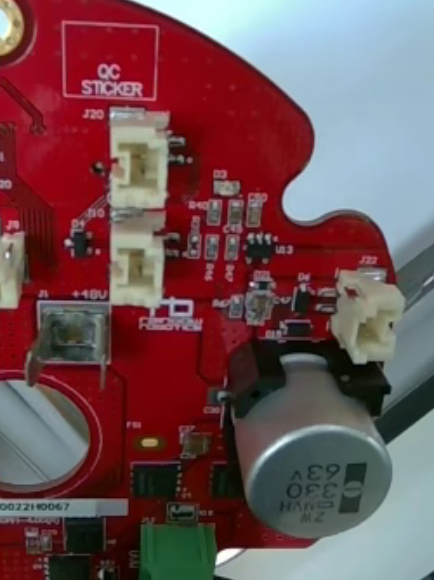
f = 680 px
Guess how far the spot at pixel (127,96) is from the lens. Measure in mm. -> 76
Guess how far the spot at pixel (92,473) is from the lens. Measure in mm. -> 100
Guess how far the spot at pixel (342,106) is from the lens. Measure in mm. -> 204
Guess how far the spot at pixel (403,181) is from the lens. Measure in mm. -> 214
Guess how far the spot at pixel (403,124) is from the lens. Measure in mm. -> 209
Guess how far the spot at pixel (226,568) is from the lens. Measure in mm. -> 247
